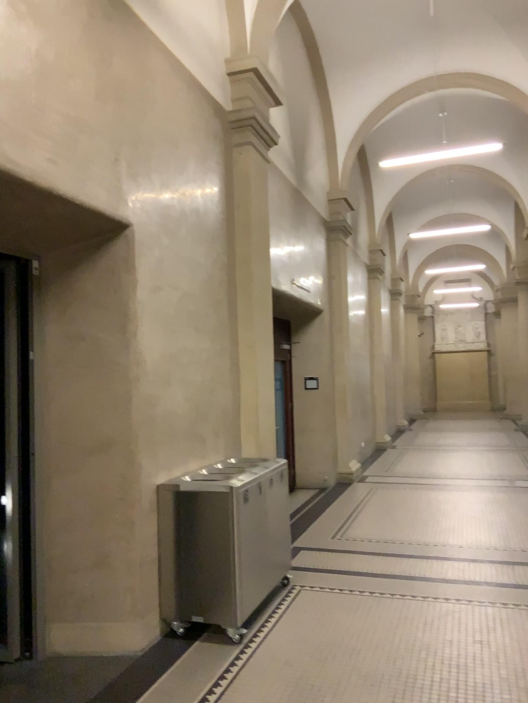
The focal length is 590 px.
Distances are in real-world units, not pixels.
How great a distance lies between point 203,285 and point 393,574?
2821mm

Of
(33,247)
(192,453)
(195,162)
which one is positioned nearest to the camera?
(33,247)

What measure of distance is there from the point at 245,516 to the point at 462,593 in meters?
1.79

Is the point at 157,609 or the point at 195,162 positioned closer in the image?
the point at 157,609

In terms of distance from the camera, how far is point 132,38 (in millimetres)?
3982

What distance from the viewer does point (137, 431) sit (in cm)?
387

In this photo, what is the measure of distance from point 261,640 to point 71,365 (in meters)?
2.14

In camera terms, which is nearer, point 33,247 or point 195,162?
point 33,247

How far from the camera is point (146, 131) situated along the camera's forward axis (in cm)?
407

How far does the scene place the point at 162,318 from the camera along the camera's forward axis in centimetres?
417

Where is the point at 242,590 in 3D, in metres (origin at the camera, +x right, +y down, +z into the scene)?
(-0.14, 1.63, 3.86)

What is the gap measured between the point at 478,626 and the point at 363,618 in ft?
2.44

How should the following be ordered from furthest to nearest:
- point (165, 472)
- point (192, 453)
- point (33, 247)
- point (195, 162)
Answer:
point (195, 162) → point (192, 453) → point (165, 472) → point (33, 247)

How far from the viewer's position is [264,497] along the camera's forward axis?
14.4 ft

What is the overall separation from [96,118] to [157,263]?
41.0 inches

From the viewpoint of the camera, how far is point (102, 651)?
365 cm

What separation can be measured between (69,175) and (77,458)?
1748 millimetres

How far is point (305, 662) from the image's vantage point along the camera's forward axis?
3451 millimetres

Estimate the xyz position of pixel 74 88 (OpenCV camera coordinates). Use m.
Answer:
(-1.06, -1.45, 3.30)

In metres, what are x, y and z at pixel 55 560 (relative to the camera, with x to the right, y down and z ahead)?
(-1.32, 1.38, 3.72)

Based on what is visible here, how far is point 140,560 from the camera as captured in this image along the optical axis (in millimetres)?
3816

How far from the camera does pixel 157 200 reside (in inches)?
165
